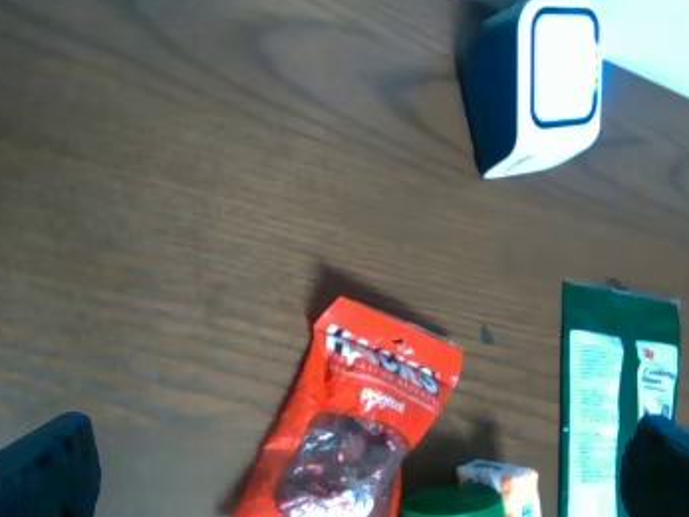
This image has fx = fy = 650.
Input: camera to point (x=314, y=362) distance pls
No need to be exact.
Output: About 41 centimeters from the camera.
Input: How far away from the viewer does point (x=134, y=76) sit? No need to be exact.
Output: I'd say 39 centimeters.
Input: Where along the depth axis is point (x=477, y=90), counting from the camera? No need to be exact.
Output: That's 49 centimeters.
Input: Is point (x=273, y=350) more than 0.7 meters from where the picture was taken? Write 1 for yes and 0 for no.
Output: 0
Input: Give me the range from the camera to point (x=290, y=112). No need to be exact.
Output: Close to 44 centimeters.
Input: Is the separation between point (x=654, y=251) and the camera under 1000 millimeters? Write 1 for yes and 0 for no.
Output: 1
